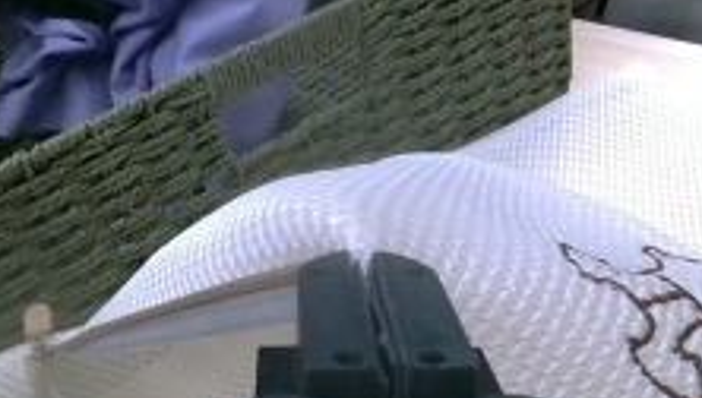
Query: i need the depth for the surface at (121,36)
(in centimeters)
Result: Depth: 36.5 centimeters.
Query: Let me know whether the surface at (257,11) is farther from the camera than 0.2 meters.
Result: Yep.
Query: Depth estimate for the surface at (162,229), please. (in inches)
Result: 12.0 inches or so.
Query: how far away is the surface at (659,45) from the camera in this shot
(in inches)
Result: I'd say 18.4 inches.
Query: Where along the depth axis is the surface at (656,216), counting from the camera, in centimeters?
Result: Close to 33.0 centimeters.
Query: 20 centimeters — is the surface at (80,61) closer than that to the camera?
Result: Nope.
